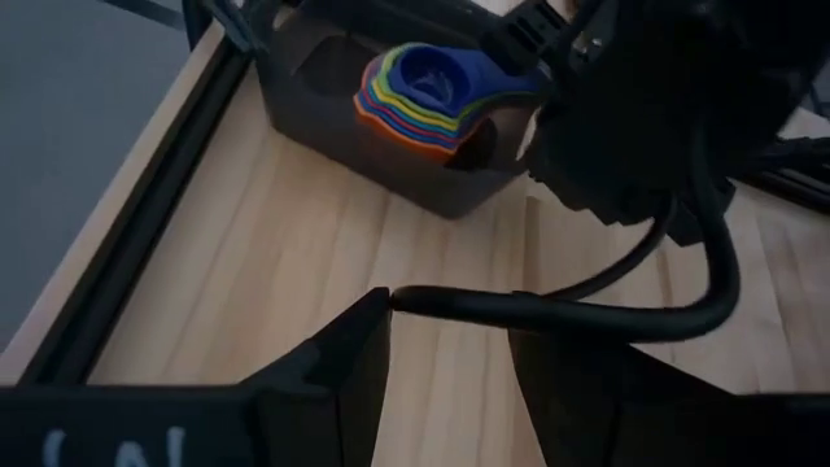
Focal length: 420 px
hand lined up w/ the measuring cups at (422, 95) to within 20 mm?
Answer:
nope
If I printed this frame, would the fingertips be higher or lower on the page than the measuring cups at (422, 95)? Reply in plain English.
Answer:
In the frame, the fingertips appear lower than the measuring cups at (422, 95).
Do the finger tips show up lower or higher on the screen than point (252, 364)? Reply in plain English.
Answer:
In the image, the finger tips appear higher than point (252, 364).
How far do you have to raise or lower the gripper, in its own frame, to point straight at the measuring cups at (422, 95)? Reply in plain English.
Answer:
Shift 50 mm up.
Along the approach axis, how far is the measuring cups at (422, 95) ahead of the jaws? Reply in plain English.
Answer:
About 182 mm.
